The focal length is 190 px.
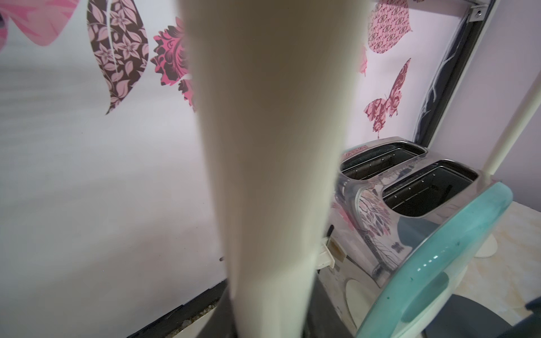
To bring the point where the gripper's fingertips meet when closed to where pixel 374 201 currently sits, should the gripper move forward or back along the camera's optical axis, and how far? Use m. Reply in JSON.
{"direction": "forward", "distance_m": 0.103}

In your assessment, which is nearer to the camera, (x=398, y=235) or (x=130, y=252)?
(x=398, y=235)

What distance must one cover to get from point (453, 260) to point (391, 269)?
0.058m

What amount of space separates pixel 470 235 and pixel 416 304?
0.256 feet

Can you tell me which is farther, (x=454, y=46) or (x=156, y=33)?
(x=454, y=46)

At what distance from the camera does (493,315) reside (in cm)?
27.9

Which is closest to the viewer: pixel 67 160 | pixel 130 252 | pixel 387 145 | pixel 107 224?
pixel 67 160

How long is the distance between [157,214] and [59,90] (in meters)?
0.142

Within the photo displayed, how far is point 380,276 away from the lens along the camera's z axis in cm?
16.9

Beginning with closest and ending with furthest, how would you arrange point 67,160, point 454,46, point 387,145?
point 67,160 → point 387,145 → point 454,46

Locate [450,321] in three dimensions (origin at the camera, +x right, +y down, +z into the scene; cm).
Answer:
(25.5, 21.5, 27.0)

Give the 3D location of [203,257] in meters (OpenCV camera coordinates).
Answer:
(-0.109, 0.140, 0.296)

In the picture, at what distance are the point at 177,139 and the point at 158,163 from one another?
0.032 meters

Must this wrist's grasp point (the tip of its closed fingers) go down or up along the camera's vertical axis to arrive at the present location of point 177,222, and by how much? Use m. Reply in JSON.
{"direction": "down", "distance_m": 0.024}

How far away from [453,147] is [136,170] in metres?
0.848

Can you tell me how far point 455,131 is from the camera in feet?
1.981

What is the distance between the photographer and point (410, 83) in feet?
1.629

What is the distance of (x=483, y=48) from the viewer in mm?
518

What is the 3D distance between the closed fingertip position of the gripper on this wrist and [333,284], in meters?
0.178

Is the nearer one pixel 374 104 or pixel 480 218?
pixel 480 218

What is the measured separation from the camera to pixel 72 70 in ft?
0.475

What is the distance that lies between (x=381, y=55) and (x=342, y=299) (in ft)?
1.297

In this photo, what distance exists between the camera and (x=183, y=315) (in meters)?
0.273

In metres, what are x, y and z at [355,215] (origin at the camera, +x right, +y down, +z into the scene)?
(0.088, 0.053, 0.199)

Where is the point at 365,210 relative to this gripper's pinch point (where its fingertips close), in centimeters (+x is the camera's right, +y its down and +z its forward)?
(9.7, -0.4, 10.0)

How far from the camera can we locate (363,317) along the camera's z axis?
0.197 metres

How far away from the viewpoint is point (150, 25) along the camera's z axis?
6.33 inches
